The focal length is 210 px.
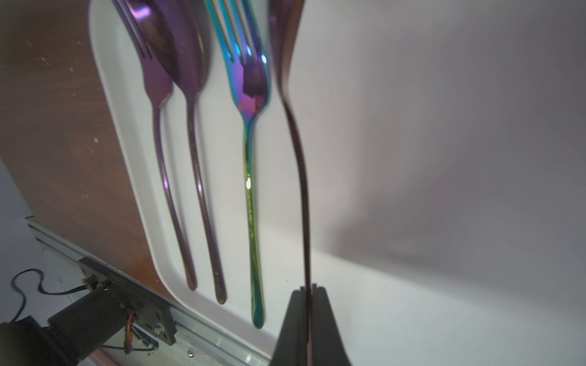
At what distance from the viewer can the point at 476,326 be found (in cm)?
9.2

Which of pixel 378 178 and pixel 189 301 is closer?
pixel 378 178

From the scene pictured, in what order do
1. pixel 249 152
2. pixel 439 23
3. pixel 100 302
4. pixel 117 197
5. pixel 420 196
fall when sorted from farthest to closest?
pixel 100 302, pixel 117 197, pixel 249 152, pixel 420 196, pixel 439 23

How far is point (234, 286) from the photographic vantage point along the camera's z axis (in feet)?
0.543

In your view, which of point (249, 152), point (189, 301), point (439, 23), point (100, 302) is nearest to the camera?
point (439, 23)

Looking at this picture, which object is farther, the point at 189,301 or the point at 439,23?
the point at 189,301

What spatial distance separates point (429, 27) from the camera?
0.065 metres

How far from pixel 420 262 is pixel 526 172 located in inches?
1.93

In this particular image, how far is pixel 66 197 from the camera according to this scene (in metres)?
0.282

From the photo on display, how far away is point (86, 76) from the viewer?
16.1cm

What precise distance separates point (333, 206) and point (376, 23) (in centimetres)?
7.0

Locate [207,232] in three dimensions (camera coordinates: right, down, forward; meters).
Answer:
(-0.066, 0.033, 0.148)

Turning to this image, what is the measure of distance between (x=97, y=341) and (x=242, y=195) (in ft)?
1.036

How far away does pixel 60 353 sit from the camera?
0.773 feet

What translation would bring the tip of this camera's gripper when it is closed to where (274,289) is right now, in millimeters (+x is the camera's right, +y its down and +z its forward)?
(-17, 19, 49)

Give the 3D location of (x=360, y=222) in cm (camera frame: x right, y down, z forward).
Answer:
(3.0, 1.7, 9.9)

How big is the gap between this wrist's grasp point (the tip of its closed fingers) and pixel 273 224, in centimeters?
4.3

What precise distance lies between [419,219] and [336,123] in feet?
0.169

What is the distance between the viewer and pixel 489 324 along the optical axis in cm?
8.9

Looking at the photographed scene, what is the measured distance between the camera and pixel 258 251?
0.449 feet

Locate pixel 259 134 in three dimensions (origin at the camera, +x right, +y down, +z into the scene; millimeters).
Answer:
(-20, -24, 105)

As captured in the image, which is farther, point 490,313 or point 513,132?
point 490,313

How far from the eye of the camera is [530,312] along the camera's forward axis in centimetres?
8.1

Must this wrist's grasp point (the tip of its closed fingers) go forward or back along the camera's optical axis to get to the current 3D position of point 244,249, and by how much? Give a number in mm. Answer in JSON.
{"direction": "forward", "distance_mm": 49}

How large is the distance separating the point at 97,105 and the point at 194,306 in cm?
18.1

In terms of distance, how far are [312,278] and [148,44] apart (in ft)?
0.487

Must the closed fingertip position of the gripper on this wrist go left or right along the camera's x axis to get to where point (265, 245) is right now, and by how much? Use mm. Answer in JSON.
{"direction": "left", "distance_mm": 22}
